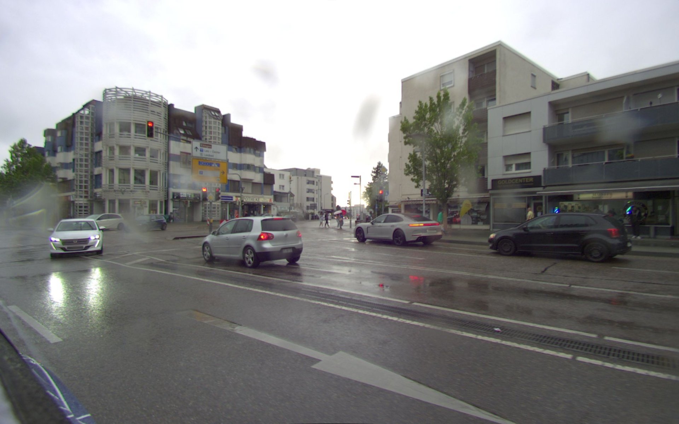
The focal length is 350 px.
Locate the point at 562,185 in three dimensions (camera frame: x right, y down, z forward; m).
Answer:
(14.50, -1.55, 22.37)

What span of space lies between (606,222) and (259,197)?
5941 centimetres

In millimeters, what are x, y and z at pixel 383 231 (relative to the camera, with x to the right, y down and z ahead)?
(2296, 944, 16406)

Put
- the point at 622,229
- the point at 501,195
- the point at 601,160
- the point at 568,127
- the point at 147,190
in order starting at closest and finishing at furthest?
the point at 622,229 → the point at 601,160 → the point at 568,127 → the point at 501,195 → the point at 147,190

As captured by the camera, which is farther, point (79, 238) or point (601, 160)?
point (601, 160)

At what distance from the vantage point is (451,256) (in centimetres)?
1058

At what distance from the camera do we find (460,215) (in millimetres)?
30208

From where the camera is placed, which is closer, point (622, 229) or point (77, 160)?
point (622, 229)

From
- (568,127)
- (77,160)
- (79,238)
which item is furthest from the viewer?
(77,160)

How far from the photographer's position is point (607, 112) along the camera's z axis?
67.4 feet

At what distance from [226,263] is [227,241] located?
2.56 feet

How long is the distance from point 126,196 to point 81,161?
13162 mm

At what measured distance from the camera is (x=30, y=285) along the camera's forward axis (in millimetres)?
7547

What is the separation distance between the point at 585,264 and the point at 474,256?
107 inches

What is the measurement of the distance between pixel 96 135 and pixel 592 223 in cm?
6244

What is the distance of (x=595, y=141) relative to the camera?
73.1ft

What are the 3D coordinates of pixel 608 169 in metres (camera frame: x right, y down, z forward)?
(15.95, -2.32, 20.57)

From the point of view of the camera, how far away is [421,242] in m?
14.8

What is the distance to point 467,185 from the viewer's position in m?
29.7

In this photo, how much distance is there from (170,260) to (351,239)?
8463 mm

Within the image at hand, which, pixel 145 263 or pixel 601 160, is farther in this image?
pixel 601 160

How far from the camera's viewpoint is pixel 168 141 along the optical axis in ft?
172

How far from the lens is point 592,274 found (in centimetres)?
744
